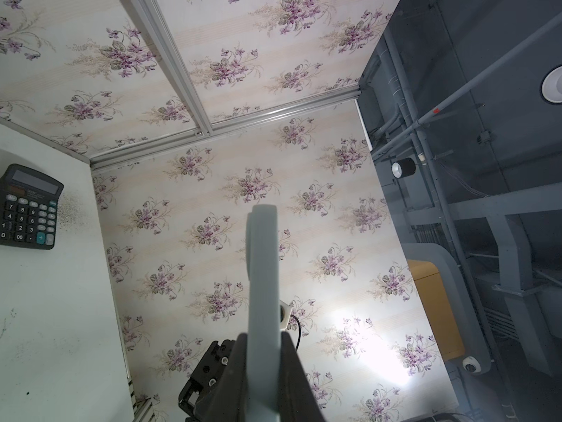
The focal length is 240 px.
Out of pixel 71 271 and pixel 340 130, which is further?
pixel 340 130

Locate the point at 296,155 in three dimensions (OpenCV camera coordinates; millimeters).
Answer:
(54, -187, 858)

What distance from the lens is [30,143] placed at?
1.655 ft

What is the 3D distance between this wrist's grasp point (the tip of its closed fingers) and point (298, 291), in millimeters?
751

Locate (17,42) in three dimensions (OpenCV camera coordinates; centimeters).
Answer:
(-45.9, -27.4, 37.4)

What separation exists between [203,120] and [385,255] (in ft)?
2.43

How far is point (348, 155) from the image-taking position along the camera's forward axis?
88.0 centimetres

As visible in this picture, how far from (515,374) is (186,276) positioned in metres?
3.02

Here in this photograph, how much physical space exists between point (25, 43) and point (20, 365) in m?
0.53

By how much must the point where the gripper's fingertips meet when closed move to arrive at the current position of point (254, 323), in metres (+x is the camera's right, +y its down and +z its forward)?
(-0.001, -0.017, -0.020)

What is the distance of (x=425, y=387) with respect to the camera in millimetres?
808

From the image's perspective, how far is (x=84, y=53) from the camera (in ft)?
1.44

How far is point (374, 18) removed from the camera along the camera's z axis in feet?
2.04

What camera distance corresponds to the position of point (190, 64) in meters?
0.55

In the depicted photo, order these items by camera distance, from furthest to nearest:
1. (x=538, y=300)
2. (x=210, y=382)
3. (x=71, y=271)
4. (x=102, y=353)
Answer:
(x=538, y=300) → (x=102, y=353) → (x=71, y=271) → (x=210, y=382)

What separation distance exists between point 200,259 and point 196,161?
0.32 metres

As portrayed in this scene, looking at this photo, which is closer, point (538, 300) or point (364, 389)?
point (364, 389)

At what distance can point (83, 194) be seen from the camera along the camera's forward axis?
0.64 metres

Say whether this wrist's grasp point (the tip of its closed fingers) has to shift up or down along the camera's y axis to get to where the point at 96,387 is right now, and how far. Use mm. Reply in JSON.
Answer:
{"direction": "down", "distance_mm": 337}

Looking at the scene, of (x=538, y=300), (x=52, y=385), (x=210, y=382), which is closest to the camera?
(x=210, y=382)

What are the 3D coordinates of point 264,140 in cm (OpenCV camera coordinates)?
(-6.3, -23.6, 84.8)

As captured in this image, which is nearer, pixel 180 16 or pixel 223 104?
pixel 180 16

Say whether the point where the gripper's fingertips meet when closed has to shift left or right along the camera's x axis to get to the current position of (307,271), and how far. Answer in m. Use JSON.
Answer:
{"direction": "right", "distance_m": 0.094}

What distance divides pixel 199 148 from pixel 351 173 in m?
0.55

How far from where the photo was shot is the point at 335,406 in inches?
30.67

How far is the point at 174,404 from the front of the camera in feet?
2.40

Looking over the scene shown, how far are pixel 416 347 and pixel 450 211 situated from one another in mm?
1995
